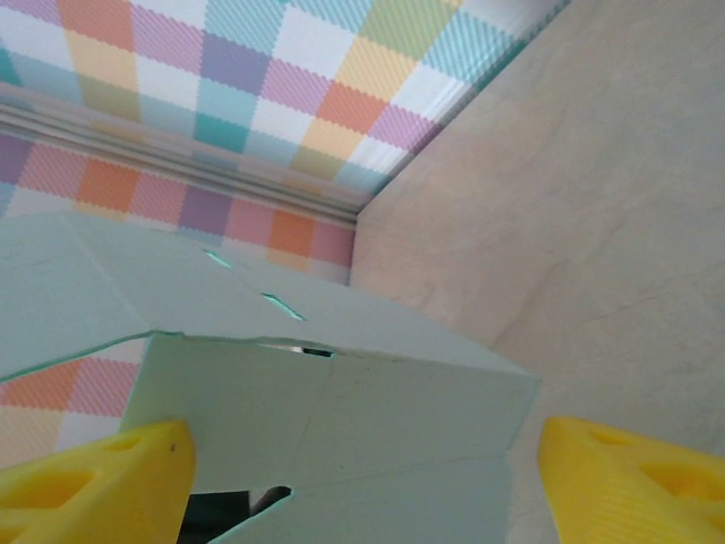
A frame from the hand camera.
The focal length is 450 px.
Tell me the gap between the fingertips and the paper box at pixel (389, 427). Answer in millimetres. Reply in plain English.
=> The paper box at pixel (389, 427) sits 51 millimetres from the gripper's fingertips.
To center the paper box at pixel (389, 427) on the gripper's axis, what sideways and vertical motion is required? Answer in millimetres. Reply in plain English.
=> To line the gripper up with the paper box at pixel (389, 427) in its own frame, it should move 8 millimetres to the right and 34 millimetres down.
